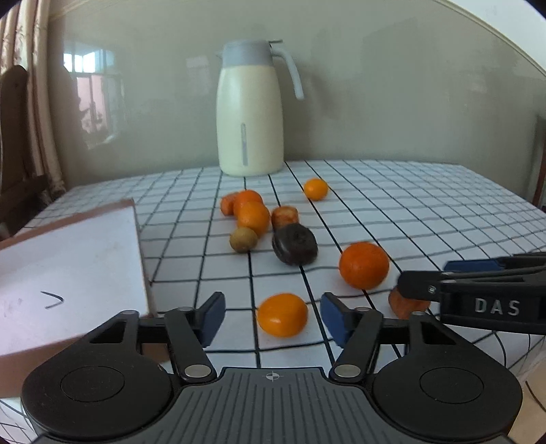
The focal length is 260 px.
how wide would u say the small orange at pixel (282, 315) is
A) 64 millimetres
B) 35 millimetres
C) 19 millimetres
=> B
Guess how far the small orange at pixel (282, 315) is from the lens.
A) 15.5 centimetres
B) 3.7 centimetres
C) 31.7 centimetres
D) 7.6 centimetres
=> A
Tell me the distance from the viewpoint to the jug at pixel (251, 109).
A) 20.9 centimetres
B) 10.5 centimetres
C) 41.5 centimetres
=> C
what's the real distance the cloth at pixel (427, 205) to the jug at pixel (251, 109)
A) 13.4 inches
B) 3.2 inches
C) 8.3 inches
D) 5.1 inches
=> A
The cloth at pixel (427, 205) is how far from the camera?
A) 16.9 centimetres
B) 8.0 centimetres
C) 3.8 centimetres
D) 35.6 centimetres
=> D
